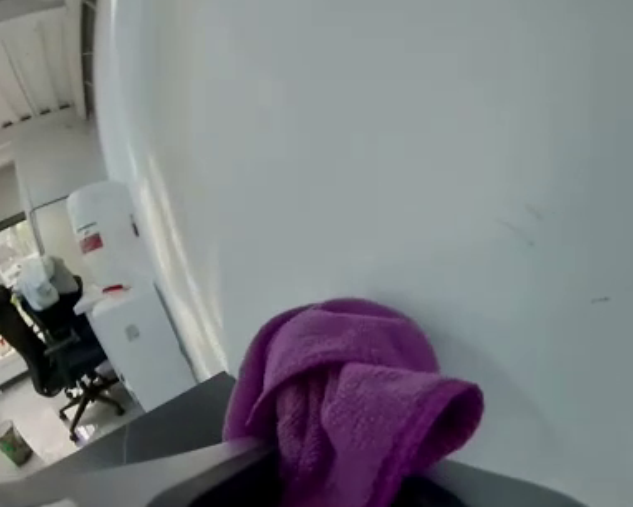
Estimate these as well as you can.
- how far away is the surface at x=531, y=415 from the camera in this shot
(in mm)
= 82
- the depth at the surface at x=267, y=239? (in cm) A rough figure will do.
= 21
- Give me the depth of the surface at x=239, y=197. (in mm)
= 229
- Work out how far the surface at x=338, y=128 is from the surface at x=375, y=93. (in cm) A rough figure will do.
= 3
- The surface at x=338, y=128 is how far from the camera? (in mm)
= 130
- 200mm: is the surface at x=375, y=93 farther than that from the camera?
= Nope
